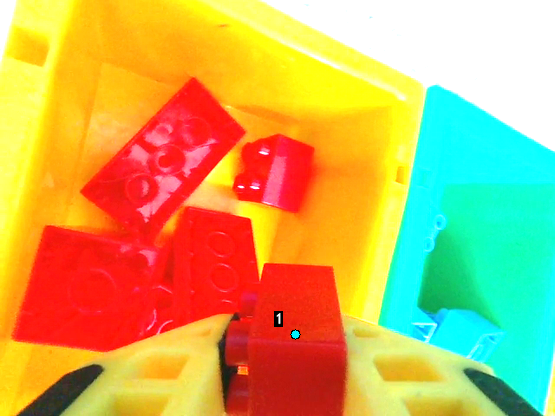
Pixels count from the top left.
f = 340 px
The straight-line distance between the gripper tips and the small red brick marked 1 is 3 centimetres.
